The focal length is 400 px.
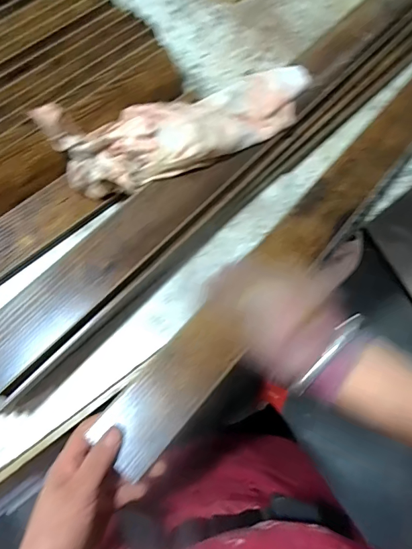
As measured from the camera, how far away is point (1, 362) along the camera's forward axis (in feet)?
1.145

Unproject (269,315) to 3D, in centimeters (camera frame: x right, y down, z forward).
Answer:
(4.8, 3.0, 29.8)

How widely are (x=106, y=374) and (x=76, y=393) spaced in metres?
0.035

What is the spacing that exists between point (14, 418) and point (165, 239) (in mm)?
233

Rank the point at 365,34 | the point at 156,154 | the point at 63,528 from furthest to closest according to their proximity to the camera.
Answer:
the point at 365,34 → the point at 156,154 → the point at 63,528

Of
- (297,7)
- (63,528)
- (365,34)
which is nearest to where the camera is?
(63,528)

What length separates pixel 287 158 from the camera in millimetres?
484

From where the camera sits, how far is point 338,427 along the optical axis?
4.077 feet

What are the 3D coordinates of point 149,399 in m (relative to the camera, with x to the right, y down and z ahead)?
(-0.050, 0.110, 0.348)

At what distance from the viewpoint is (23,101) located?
0.449m

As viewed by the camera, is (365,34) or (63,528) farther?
(365,34)

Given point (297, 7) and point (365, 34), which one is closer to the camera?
point (365, 34)

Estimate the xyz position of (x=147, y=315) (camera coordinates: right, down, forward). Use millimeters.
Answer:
(-63, 45, 430)

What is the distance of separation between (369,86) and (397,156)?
121 millimetres

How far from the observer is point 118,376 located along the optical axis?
41.3 cm

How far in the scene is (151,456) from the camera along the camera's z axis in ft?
1.096

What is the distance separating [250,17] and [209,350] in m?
0.521

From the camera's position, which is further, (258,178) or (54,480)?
(258,178)

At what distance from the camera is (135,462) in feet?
1.084

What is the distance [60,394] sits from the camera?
404mm

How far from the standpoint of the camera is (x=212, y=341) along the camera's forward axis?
36.8 cm

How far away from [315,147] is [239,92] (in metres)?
0.134

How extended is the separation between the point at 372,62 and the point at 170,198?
0.329 meters
